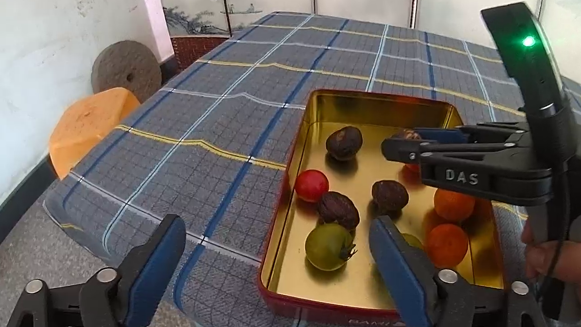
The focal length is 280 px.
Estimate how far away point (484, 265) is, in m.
0.159
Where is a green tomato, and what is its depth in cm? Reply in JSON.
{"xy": [329, 243], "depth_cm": 19.2}
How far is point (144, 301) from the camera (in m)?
0.069
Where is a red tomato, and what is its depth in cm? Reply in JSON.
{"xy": [311, 184], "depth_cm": 24.2}
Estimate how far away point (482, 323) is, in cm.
5.2
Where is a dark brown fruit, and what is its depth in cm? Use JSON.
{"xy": [344, 143], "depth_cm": 28.2}
